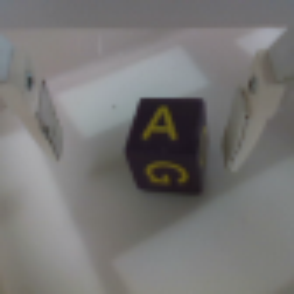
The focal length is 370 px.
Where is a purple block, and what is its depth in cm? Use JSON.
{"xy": [173, 148], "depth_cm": 14.0}
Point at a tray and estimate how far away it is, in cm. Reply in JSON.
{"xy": [71, 229], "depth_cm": 16.2}
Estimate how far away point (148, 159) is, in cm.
14.4
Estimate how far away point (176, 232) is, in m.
0.154
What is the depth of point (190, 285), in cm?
13.7
